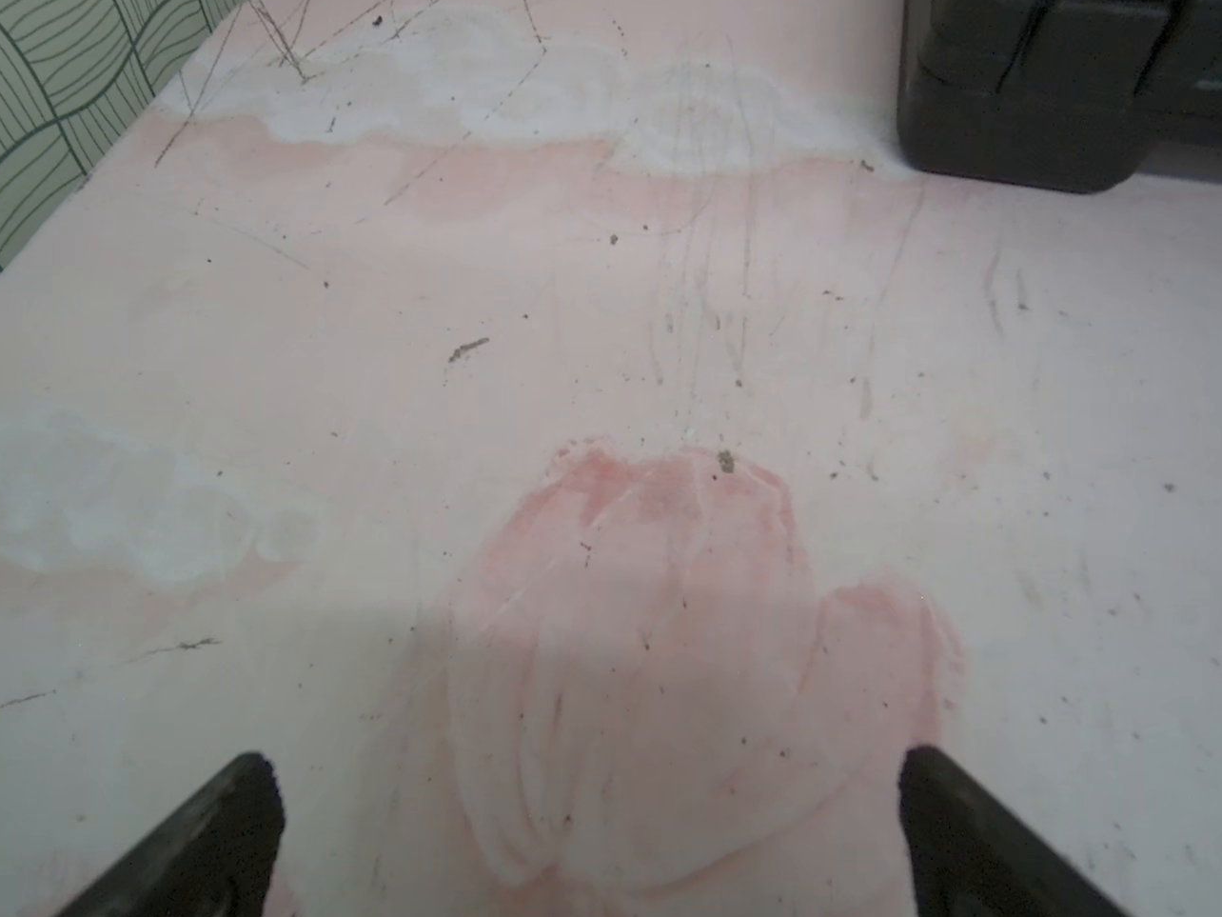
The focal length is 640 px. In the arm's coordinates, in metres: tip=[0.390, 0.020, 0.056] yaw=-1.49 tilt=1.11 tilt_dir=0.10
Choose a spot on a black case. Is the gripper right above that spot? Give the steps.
Black case: pixel (1073, 68)
Where the gripper would land: (601, 828)
Offset right in the picture: about 0.138 m
Offset up in the picture: about 0.167 m
Picture right, in the arm's axes = (cos(yaw), sin(yaw)) = (cos(-1.49), sin(-1.49)) = (0.081, -0.997)
Picture up, in the arm's axes = (-sin(yaw), cos(yaw)) = (0.997, 0.081)
Move = offset right * picture right + offset up * picture up = 0.138 * (0.081, -0.997) + 0.167 * (0.997, 0.081) = (0.178, -0.124) m
Target = tip + move = (0.390, 0.020) + (0.178, -0.124) = (0.568, -0.104) m
Length of the move = sqrt(0.178^2 + (-0.124)^2) = 0.217 m
Lined up (within 0.02 m)? 0.217 >= 0.02, so no
